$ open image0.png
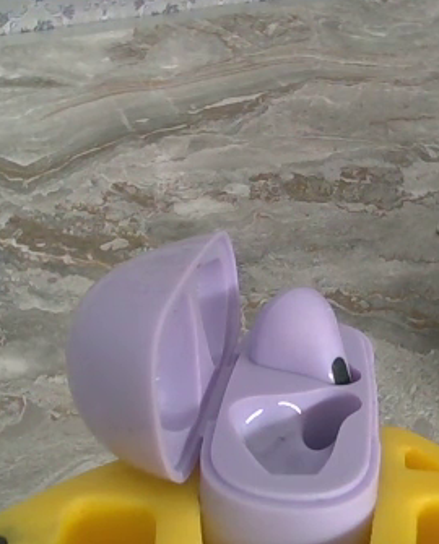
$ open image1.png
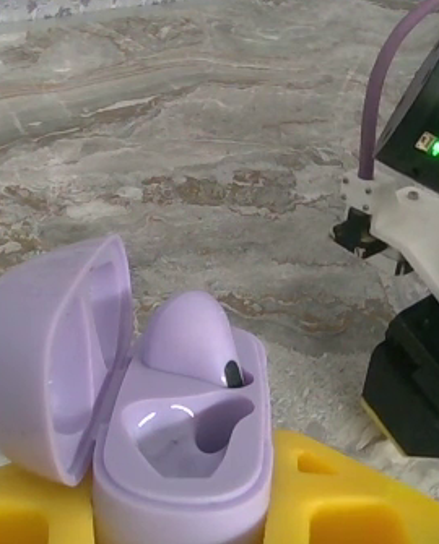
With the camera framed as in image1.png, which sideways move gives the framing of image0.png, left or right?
left

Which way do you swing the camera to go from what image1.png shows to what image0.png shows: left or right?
left

